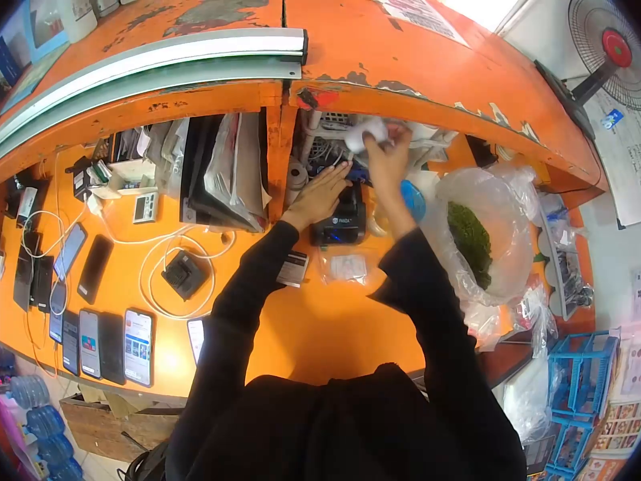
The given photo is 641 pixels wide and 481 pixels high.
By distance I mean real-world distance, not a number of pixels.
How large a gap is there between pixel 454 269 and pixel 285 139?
0.30 m

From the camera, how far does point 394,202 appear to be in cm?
32.5

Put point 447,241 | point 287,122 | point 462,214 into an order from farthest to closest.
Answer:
point 462,214 > point 447,241 > point 287,122

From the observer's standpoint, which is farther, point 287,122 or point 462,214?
point 462,214

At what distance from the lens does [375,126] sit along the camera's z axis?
328mm

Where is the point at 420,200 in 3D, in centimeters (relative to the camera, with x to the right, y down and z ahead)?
(19.6, -7.9, 45.2)

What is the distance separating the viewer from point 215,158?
302mm

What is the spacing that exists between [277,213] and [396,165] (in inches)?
9.98

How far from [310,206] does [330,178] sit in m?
0.07

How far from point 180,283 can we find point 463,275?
49.7cm

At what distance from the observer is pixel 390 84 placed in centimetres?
16.8

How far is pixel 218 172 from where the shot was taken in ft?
0.97

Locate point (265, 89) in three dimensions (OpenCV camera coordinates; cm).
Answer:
(-4.1, -11.2, 15.6)

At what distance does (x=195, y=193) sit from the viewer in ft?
1.05

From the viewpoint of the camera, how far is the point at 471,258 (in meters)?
0.48

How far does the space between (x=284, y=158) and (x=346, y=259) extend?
0.30 m

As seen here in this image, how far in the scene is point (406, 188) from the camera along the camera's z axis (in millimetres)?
448

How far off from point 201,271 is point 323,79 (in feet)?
1.39

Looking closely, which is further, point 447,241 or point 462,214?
point 462,214

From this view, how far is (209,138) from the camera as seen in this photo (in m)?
0.32

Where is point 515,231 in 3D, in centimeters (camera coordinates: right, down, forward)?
(42.3, -1.9, 40.9)

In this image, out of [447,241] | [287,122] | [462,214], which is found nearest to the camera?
[287,122]
